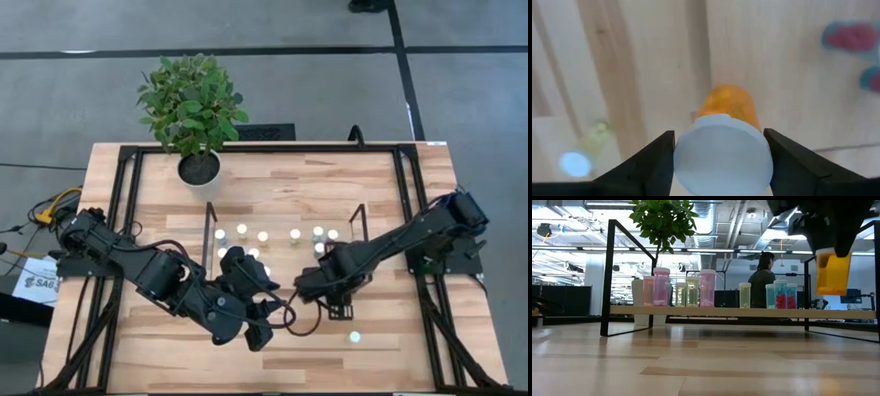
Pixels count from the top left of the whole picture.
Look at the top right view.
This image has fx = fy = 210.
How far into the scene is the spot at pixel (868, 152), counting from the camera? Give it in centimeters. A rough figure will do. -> Around 27 cm.
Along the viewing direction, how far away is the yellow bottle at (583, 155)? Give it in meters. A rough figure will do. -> Around 0.17 m.
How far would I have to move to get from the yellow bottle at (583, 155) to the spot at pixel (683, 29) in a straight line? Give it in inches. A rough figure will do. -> Around 6 in.
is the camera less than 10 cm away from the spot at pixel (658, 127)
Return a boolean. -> False
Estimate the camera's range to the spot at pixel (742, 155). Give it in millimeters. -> Around 87 mm.
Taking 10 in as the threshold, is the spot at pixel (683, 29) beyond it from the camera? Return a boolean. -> False
